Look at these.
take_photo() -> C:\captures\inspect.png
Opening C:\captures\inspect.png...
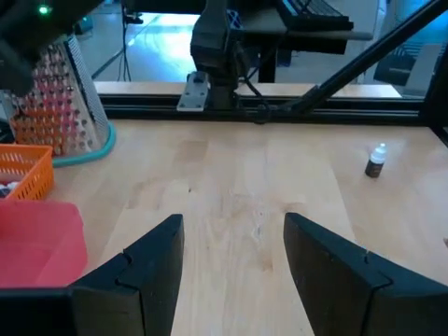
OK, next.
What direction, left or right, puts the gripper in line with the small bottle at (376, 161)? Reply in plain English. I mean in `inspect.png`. Right, that's it.
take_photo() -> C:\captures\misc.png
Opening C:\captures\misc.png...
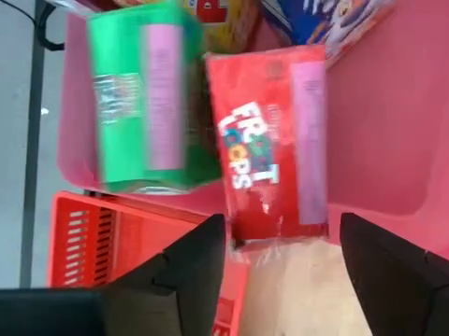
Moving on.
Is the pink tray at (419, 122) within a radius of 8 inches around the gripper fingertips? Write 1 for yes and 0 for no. 1
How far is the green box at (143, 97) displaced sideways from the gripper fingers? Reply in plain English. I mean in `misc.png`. Close to 1.8 inches to the left.
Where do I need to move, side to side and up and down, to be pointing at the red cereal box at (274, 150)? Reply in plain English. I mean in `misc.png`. The move is 0.1 inches to the left and 1.1 inches up.
